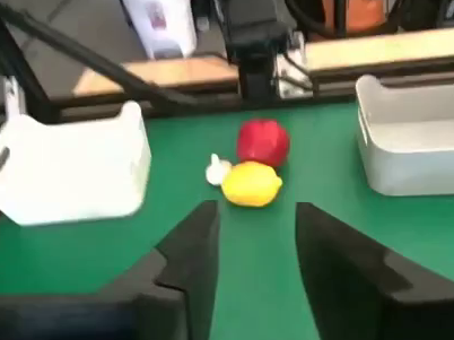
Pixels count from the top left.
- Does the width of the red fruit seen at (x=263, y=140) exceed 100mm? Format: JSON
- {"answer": false}
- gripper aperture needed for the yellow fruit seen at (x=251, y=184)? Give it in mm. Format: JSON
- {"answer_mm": 59}
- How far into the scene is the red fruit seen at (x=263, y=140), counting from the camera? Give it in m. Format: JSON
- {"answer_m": 0.443}
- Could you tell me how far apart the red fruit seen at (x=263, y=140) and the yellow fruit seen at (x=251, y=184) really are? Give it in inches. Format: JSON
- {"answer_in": 2.3}
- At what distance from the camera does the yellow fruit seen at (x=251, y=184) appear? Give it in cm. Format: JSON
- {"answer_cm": 41.9}
